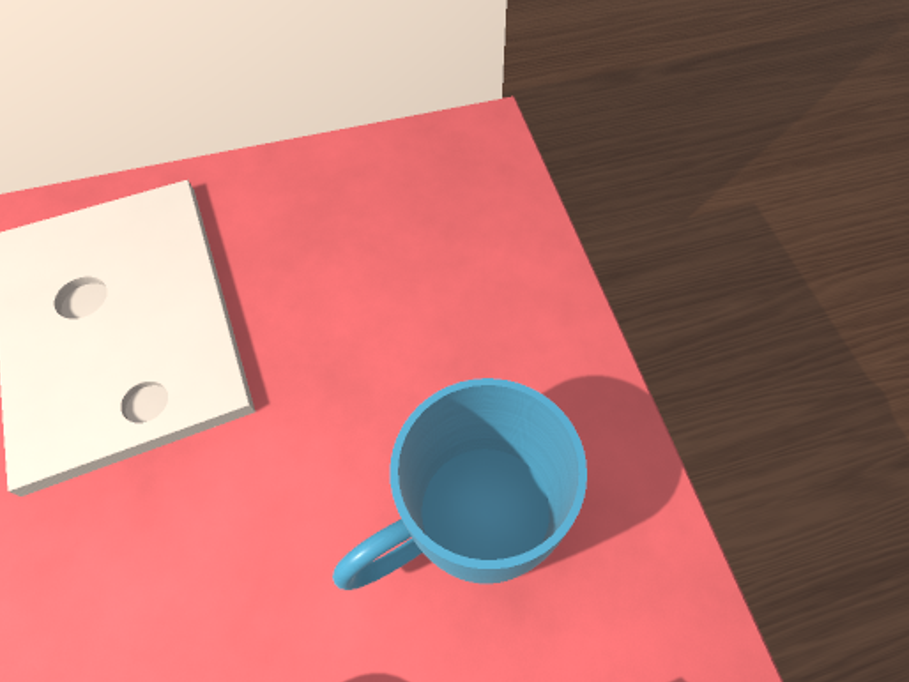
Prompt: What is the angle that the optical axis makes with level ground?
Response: 60°.

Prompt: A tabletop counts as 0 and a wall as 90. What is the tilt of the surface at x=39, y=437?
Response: 0°.

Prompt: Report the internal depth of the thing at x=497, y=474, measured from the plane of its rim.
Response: 8 centimetres.

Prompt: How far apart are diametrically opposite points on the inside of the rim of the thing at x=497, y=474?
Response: 8 centimetres.

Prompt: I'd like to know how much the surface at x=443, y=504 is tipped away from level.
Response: 0°.

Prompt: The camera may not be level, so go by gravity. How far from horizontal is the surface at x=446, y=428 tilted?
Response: 87°.

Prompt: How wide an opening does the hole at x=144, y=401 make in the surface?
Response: 3 centimetres.

